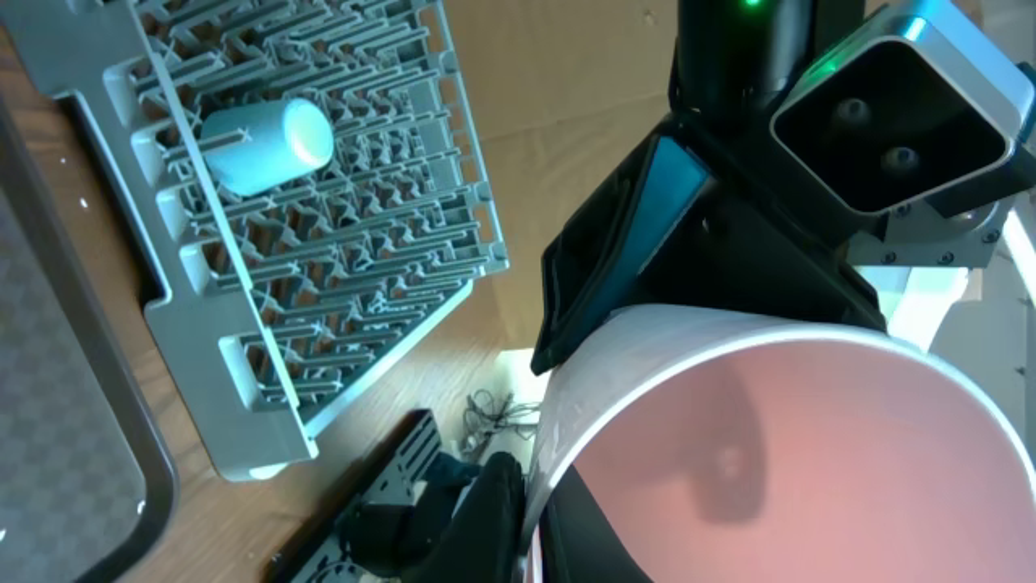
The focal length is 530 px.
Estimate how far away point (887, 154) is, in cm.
14.2
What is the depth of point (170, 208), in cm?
36.0
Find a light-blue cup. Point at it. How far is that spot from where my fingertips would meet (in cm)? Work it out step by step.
Where the fingertips would meet: pixel (516, 478), depth ≈ 9.5 cm
Light-blue cup: pixel (285, 151), depth ≈ 41.5 cm
Ahead = object depth - fingertip depth = 41.5 - 9.5 = 32.0 cm
Right of the fingertips ≈ -18.6 cm
Down from the fingertips ≈ -14.5 cm
Total distance = √(ahead² + right² + down²) = √(32.0² + (-18.6)² + (-14.5)²) = 39.8 cm
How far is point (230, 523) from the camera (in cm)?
44.0
